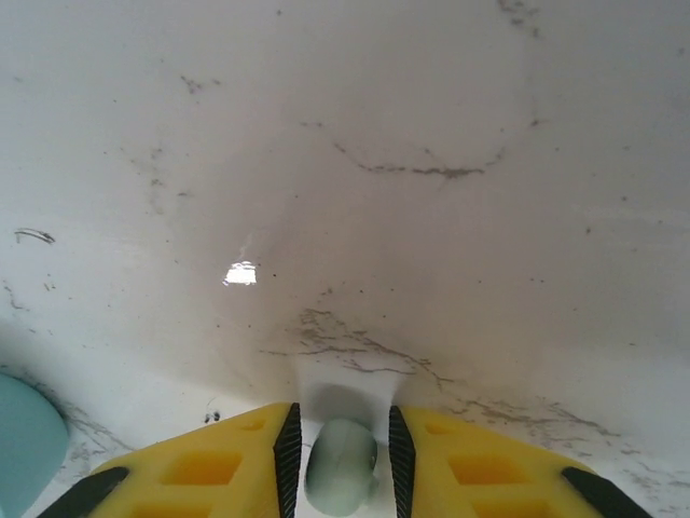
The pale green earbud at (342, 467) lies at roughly 3 inches from the camera.
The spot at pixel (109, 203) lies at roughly 3 inches from the camera.
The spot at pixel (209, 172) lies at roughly 3 inches from the camera.
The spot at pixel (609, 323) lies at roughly 3 inches from the camera.
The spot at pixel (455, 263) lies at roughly 3 inches from the camera.
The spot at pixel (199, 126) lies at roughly 3 inches from the camera.
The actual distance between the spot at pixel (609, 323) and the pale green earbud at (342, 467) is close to 2 inches.
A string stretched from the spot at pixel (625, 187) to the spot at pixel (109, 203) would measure 3 inches.
